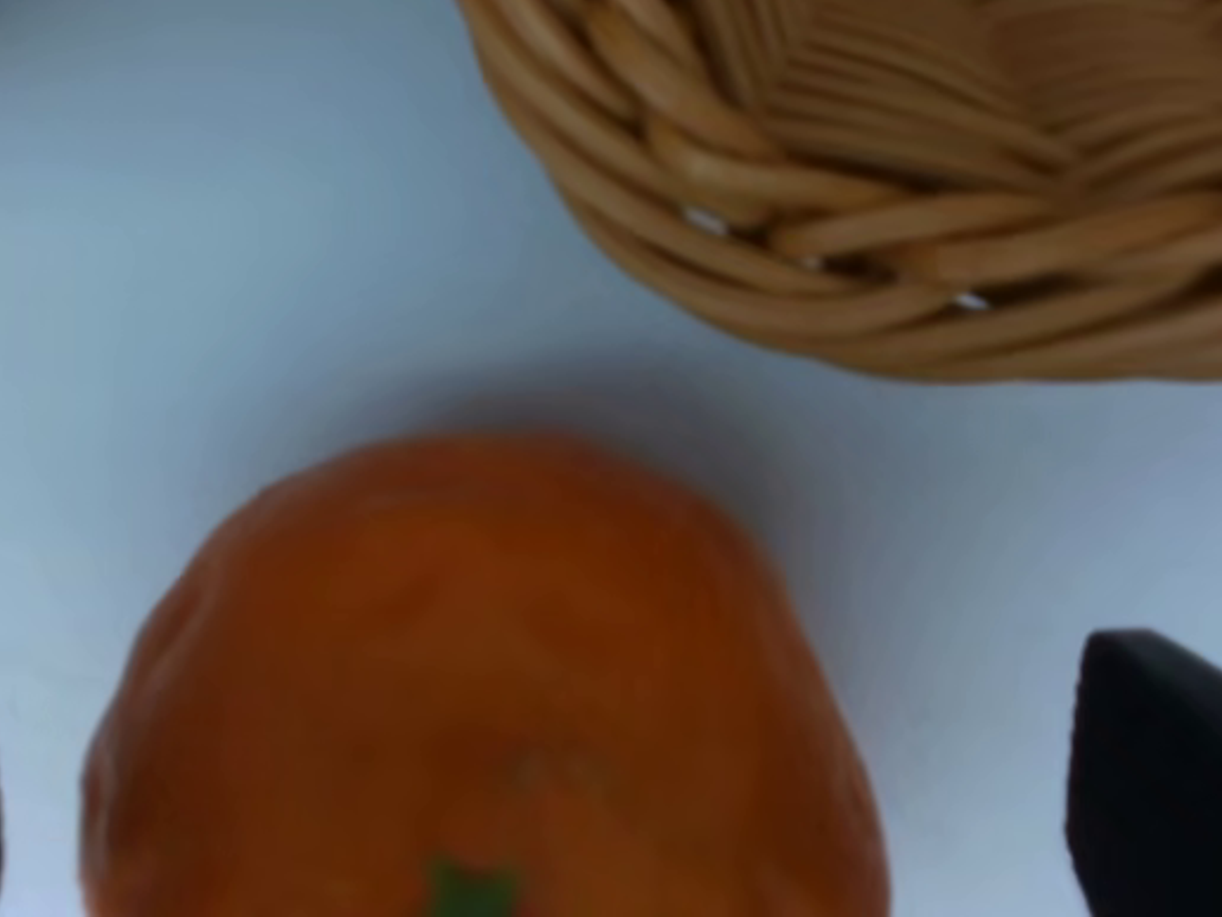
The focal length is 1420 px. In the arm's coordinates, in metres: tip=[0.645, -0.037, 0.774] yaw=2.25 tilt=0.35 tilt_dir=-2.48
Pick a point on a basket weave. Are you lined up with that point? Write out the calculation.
Basket weave: at (870, 58)
Going straight down, the gripper lands at: (536, 724)
Gap right in the image ≈ 0.026 m
Gap up in the image ≈ 0.055 m
Image right, in the arm's axes = (cos(yaw), sin(yaw)) = (cos(2.25), sin(2.25)) = (-0.628, 0.778)
Image up, in the arm's axes = (-sin(yaw), cos(yaw)) = (-0.778, -0.628)
Move = gap right × image right + gap up × image up = 0.026 × (-0.628, 0.778) + 0.055 × (-0.778, -0.628) = (-0.059, -0.014) m
Target = tip + move = (0.645, -0.037) + (-0.059, -0.014) = (0.586, -0.051) m
Length of the move = √((-0.059)² + (-0.014)²) = 0.061 m
Lined up (within 0.02 m)? 0.061 ≥ 0.02, so no
